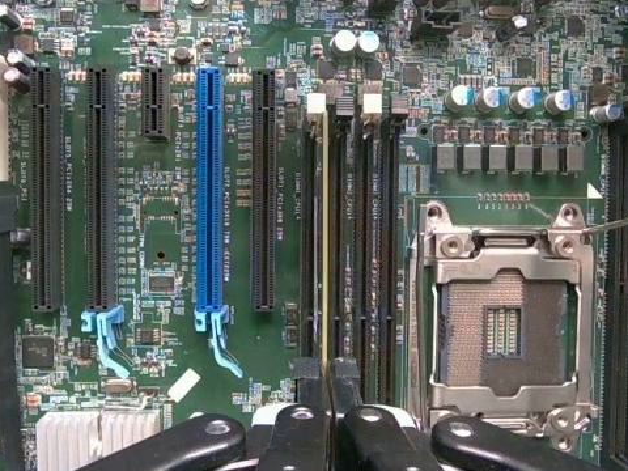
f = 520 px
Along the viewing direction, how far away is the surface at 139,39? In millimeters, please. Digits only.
191
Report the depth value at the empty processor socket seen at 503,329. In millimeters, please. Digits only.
210
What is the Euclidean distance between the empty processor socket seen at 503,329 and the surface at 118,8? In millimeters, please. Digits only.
195
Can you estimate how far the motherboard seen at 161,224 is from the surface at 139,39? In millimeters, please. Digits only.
71
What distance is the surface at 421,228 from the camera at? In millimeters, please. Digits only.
206
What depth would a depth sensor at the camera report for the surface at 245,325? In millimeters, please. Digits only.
202
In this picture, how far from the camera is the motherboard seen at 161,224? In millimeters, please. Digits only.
196
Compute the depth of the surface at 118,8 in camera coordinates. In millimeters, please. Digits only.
189
